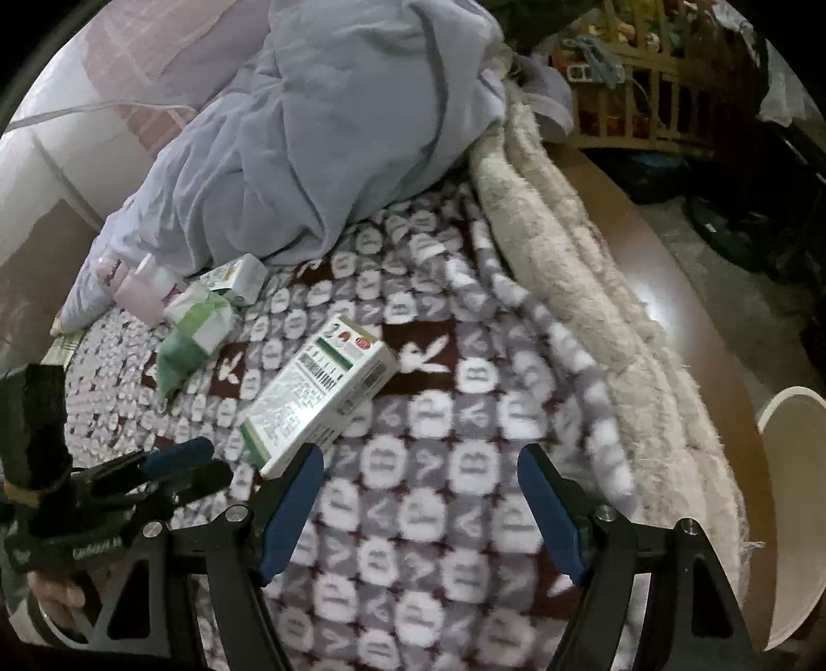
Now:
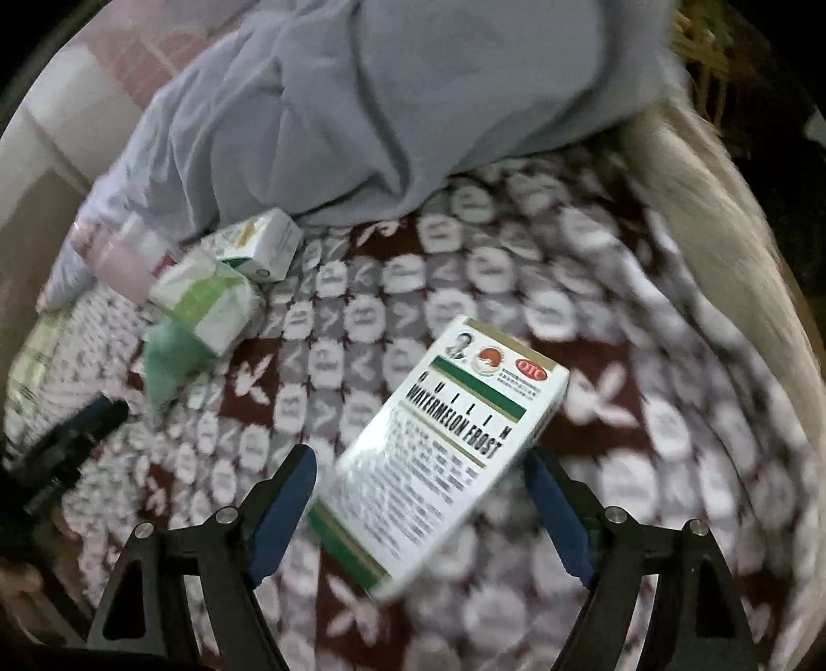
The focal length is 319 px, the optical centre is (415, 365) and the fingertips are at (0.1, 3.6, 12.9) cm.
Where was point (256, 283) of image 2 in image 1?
[236, 306]
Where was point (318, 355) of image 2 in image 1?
[268, 349]
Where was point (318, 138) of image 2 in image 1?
[268, 204]
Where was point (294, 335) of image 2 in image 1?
[255, 338]
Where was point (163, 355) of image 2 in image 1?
[171, 358]
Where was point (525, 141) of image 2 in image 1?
[399, 190]
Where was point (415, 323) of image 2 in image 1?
[321, 323]
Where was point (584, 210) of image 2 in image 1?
[442, 232]
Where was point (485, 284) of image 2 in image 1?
[364, 294]
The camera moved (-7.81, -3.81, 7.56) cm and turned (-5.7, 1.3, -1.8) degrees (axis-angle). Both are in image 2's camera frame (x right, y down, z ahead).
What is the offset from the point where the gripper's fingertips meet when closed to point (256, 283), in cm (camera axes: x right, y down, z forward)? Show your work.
In image 1: (236, 306)
Lens distortion: too large to triangulate
Depth ~ 21.2 cm
Right of the camera ~ -11.9 cm
Down from the camera ~ -6.2 cm
Offset = (right, down, depth) - fingertips = (-11.9, -6.2, 21.2) - (0.1, 3.6, 12.9) = (-12.0, -9.8, 8.3) cm
Between the fingers? no
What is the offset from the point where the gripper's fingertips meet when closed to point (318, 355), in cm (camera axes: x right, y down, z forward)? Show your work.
In image 1: (268, 349)
Lens distortion: too large to triangulate
Depth ~ 17.7 cm
Right of the camera ~ -5.6 cm
Down from the camera ~ -0.6 cm
Offset = (right, down, depth) - fingertips = (-5.6, -0.6, 17.7) - (0.1, 3.6, 12.9) = (-5.7, -4.2, 4.8) cm
Between the fingers? no
